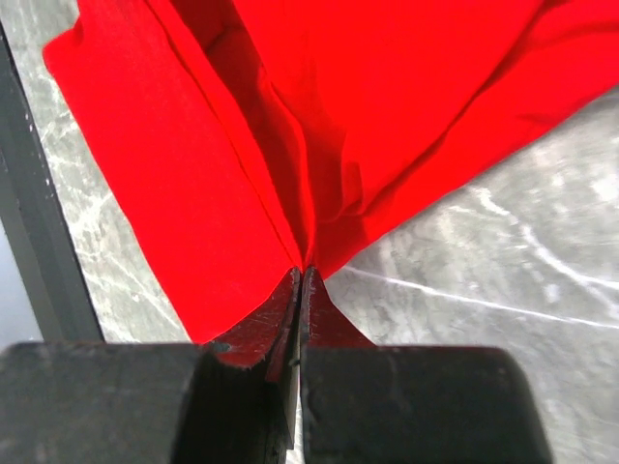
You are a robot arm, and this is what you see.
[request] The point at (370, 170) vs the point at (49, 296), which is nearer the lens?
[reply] The point at (370, 170)
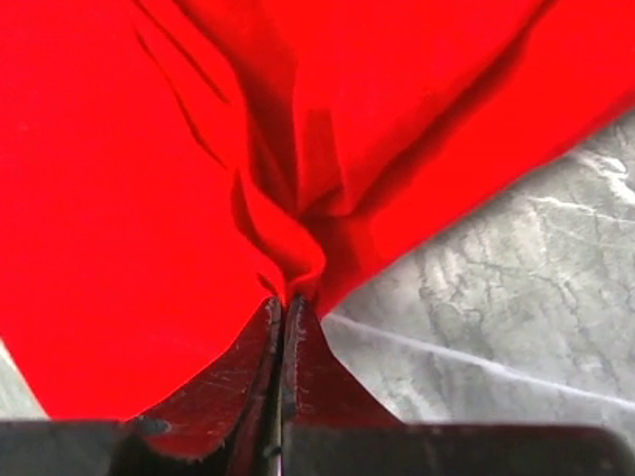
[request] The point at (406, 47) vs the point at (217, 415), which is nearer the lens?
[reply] The point at (217, 415)
